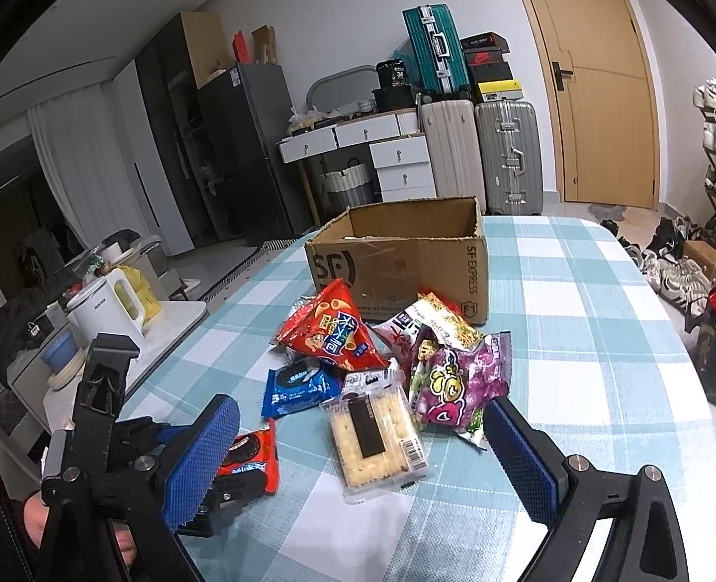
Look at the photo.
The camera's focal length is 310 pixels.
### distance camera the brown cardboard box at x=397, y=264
31.1 cm from the camera.

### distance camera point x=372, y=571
12.9 cm from the camera.

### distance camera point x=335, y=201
223.9 cm from the camera.

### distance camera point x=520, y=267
39.7 cm from the camera.

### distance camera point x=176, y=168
257.1 cm from the camera.

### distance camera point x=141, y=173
270.9 cm from the camera.

